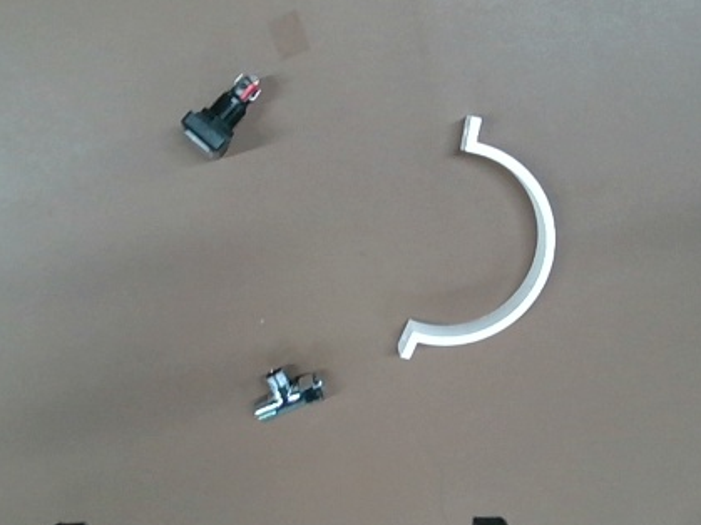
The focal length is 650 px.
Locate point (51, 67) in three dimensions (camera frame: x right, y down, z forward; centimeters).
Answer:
(-22.7, -14.7, 48.6)

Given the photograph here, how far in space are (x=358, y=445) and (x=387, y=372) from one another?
0.236 ft

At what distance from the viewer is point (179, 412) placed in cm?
54.6

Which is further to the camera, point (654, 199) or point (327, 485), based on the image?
point (327, 485)

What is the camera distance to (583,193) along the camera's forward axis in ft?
1.674

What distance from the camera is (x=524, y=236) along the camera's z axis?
1.694ft

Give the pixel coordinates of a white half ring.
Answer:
(546, 244)

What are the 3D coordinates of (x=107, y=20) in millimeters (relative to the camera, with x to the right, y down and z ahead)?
(-180, -179, 480)

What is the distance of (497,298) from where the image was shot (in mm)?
527

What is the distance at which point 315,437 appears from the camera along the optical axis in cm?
55.2

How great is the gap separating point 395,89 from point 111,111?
0.217 m

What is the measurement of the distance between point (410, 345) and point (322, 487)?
15.8 cm

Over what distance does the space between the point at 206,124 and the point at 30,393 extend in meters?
0.287

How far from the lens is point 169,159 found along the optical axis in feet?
1.645

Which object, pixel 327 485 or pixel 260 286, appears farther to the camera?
pixel 327 485

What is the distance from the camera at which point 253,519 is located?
56.9 centimetres

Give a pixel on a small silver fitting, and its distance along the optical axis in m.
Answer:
(288, 392), 0.528 m

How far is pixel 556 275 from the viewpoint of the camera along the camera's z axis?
52.4cm
